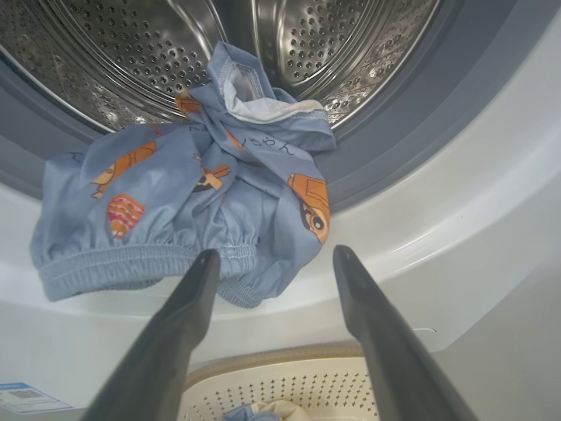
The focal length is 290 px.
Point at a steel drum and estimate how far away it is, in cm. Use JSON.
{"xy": [144, 47], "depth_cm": 38.8}
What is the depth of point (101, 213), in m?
0.134
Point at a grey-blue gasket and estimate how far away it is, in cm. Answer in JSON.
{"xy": [407, 105], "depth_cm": 17.7}
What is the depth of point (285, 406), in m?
0.343
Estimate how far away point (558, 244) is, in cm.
25.9
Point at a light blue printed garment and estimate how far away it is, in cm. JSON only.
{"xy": [174, 199], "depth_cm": 14.6}
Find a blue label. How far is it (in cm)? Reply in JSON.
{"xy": [16, 397], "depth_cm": 29.9}
